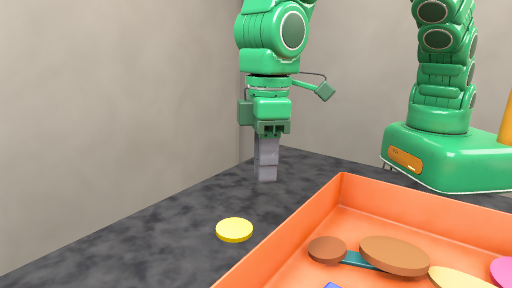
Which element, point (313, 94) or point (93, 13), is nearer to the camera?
point (93, 13)

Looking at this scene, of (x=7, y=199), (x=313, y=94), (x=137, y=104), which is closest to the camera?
(x=7, y=199)

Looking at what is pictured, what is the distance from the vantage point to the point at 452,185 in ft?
2.541

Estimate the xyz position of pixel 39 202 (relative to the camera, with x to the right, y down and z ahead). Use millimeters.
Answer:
(-1036, 280, 1446)

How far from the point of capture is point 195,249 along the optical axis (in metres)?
0.550

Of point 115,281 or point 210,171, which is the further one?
point 210,171

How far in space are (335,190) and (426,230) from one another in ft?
0.633

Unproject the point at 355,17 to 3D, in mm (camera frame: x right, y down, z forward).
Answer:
(628, -799, 1909)

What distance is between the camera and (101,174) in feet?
5.509

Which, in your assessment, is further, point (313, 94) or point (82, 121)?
point (313, 94)

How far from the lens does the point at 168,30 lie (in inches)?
73.01

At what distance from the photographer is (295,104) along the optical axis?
2.295 meters

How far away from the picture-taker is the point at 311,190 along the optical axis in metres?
0.793

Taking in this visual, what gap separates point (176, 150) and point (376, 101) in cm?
137.9

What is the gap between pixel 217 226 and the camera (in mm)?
606

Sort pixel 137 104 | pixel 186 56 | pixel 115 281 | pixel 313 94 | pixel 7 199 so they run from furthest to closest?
pixel 313 94, pixel 186 56, pixel 137 104, pixel 7 199, pixel 115 281

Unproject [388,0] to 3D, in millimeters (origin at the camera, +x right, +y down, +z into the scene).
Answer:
(782, -847, 1784)

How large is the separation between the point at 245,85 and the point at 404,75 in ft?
3.951

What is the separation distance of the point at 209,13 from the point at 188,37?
0.264m

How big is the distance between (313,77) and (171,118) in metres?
1.031

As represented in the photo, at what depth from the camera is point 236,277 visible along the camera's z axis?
1.269 feet

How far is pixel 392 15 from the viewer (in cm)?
179.1

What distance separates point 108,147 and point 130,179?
0.260m
